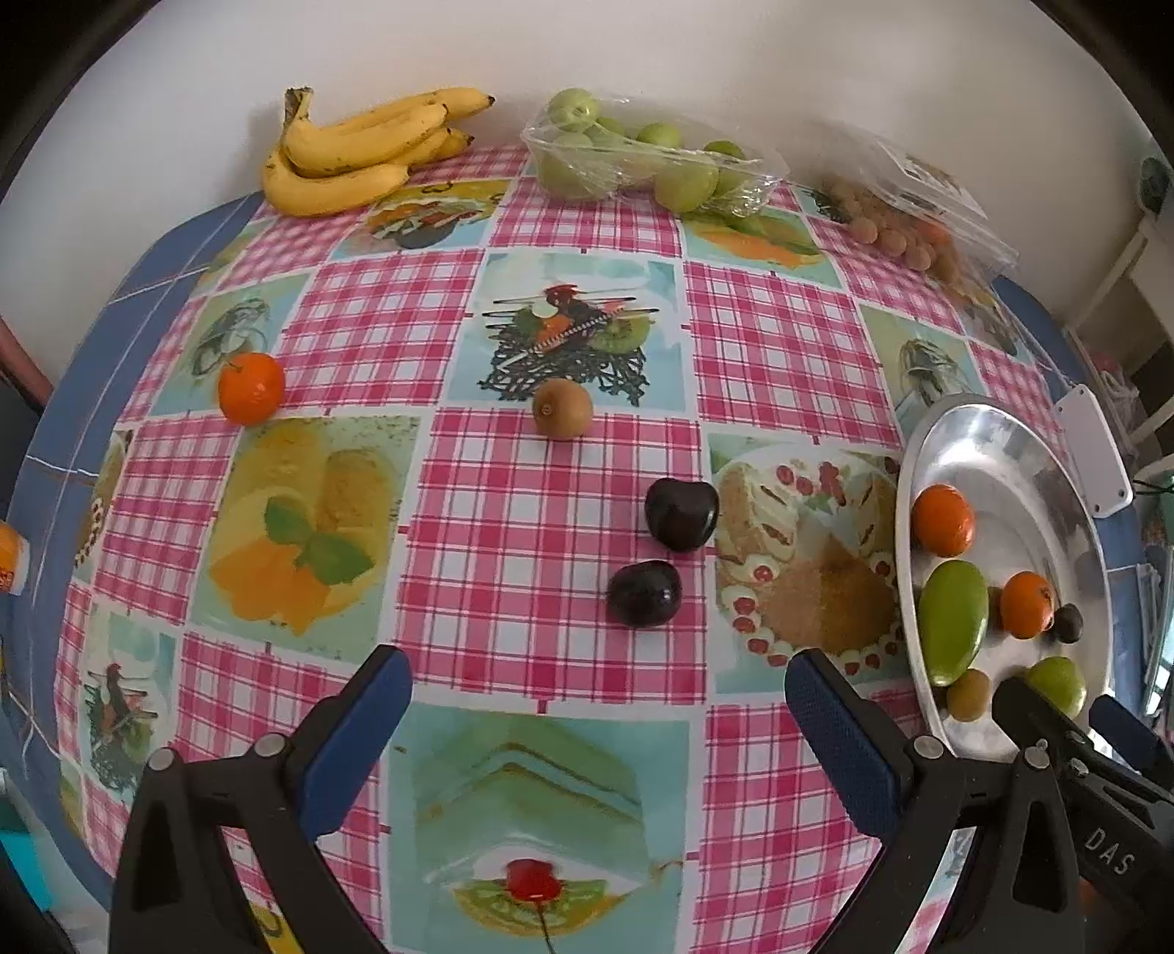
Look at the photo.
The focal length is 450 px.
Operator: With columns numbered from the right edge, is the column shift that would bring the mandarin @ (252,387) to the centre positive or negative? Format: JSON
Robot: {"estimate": "negative"}
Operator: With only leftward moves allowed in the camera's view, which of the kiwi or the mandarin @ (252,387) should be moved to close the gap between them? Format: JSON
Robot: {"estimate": "the kiwi"}
